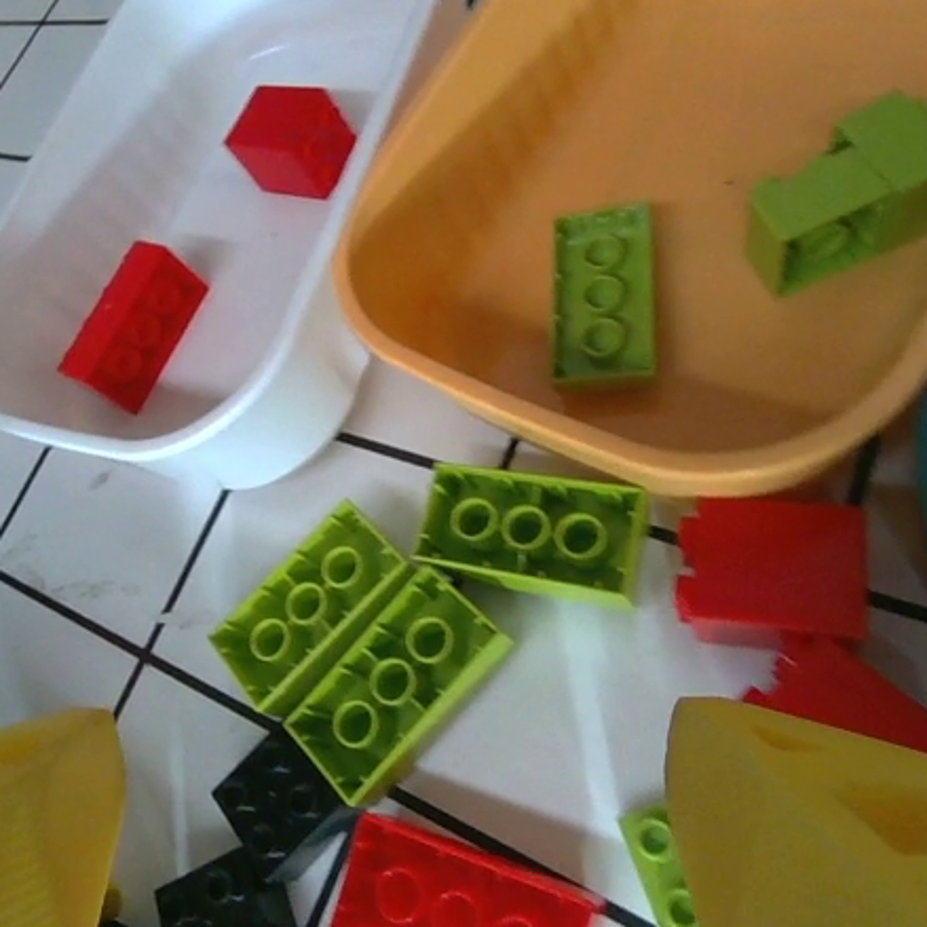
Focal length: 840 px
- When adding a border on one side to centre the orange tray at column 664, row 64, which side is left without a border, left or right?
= left
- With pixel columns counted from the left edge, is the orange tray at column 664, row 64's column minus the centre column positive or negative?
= positive
